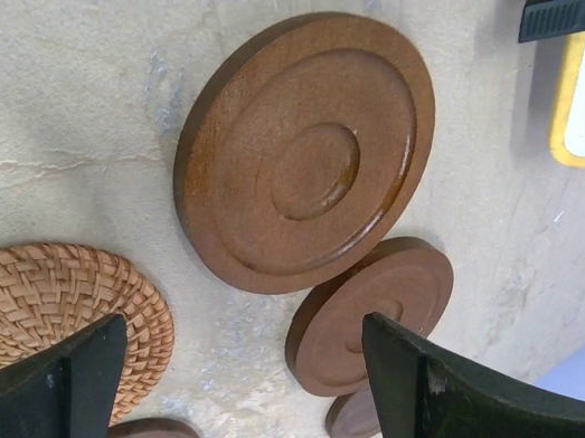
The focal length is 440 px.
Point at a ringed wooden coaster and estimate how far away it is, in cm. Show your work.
Pixel: (305, 151)
Opposite edges: (206, 263), (401, 36)
Size in the image = √((401 - 206)² + (263 - 36)²) = 299 px
Physical size ≈ 10.3 cm
Distance = focal length · physical size / size in the image = 440 · 10.3 / 299 = 15.2 cm
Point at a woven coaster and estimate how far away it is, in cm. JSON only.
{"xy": [17, 317], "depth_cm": 15.2}
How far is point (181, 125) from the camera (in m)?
0.14
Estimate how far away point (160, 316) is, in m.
0.18
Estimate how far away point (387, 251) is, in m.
0.22
